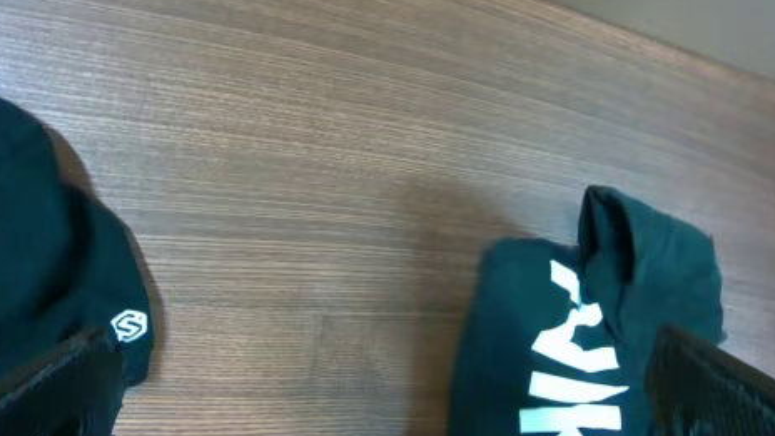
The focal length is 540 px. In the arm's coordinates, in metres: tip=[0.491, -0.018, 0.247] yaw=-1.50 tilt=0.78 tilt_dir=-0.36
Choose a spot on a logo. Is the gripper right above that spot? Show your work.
Logo: pixel (131, 319)
Going straight down, the gripper lands at: (222, 307)
Error right in the image ~ -0.050 m
Error up in the image ~ -0.007 m
Image right, in the arm's axes = (cos(yaw), sin(yaw)) = (cos(-1.50), sin(-1.50)) = (0.071, -0.997)
Image up, in the arm's axes = (-sin(yaw), cos(yaw)) = (0.997, 0.071)
Move = error right * image right + error up * image up = -0.050 * (0.071, -0.997) + (-0.007) * (0.997, 0.071) = (-0.011, 0.049) m
Target = tip + move = (0.491, -0.018) + (-0.011, 0.049) = (0.480, 0.031) m
Distance to move = sqrt((-0.011)**2 + 0.049**2) = 0.050 m
Lined up (within 0.02 m)? 0.050 >= 0.02, so no
